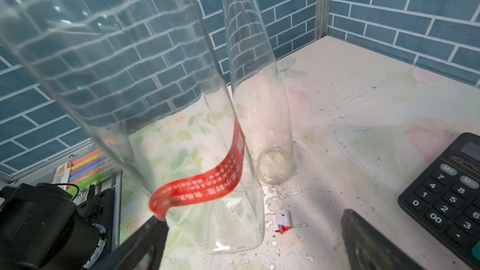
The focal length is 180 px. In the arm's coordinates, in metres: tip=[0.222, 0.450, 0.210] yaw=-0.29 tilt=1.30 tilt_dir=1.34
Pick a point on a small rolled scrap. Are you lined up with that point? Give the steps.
Small rolled scrap: at (283, 220)
Spot straight below the gripper: below the picture
Error right in the picture ≈ 0.011 m
Error up in the picture ≈ 0.066 m
Picture right, in the arm's axes = (cos(yaw), sin(yaw)) = (cos(-0.29), sin(-0.29)) = (0.958, -0.286)
Picture up, in the arm's axes = (-sin(yaw), cos(yaw)) = (0.286, 0.958)
Move = error right × picture right + error up × picture up = 0.011 × (0.958, -0.286) + 0.066 × (0.286, 0.958) = (0.029, 0.060) m
Goal = tip + move = (0.222, 0.450) + (0.029, 0.060) = (0.251, 0.510) m
Length of the move = √(0.029² + 0.060²) = 0.067 m
Lined up (within 0.02 m)? 0.067 ≥ 0.02, so no
